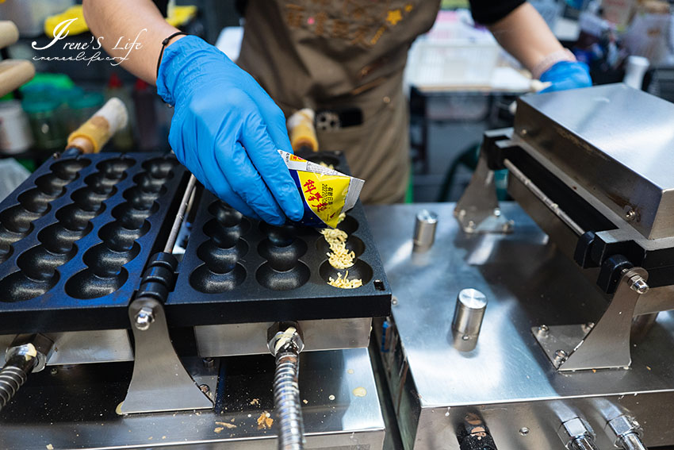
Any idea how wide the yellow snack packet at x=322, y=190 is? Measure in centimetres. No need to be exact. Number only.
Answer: 7
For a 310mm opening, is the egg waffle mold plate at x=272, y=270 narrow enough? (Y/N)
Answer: Y
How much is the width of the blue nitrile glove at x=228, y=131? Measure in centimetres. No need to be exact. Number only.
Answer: 9
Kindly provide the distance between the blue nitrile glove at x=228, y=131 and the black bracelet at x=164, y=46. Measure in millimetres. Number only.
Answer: 130
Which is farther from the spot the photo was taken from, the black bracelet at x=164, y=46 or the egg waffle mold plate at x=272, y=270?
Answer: black bracelet
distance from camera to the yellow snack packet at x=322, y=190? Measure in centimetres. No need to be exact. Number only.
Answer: 46
